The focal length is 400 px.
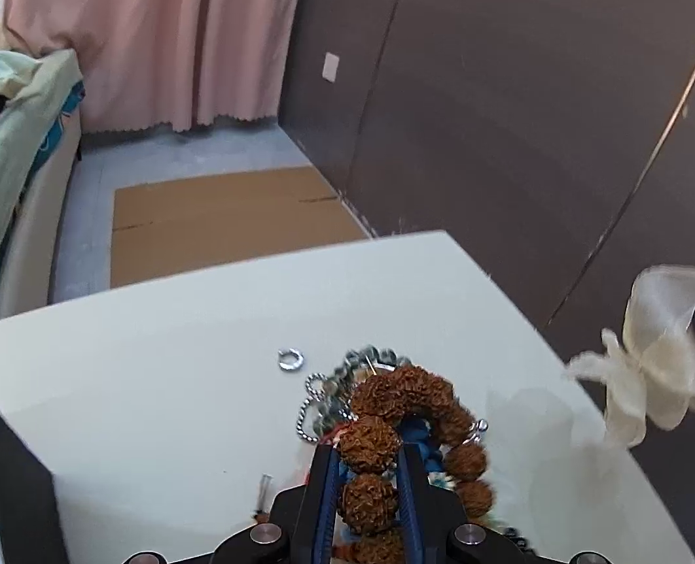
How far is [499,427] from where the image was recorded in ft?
0.64

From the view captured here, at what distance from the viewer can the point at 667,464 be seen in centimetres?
42.4

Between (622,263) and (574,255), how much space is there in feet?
0.28

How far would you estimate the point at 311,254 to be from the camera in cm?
27.5

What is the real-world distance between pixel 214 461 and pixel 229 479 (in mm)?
11

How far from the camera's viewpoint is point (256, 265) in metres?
0.26

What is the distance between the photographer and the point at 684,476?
1.284ft

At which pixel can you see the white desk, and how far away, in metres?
(132, 369), 0.183 metres

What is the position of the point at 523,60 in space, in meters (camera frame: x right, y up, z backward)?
(0.299, 0.409, -0.591)

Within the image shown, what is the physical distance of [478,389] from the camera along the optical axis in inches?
8.36

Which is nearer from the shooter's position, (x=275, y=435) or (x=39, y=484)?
(x=39, y=484)

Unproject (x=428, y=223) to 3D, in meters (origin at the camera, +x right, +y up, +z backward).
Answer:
(0.182, 0.137, -0.904)

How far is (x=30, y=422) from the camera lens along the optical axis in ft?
0.48

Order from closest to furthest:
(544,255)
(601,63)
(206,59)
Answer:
(601,63), (544,255), (206,59)

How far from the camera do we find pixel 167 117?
1.38 meters

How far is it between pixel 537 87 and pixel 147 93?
52.37 inches

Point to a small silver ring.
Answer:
(290,359)

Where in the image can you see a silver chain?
(311,408)

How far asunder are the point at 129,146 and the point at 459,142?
1.26m

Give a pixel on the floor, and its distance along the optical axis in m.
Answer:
(165, 155), 1.338 m

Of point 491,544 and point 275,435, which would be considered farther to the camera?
point 275,435
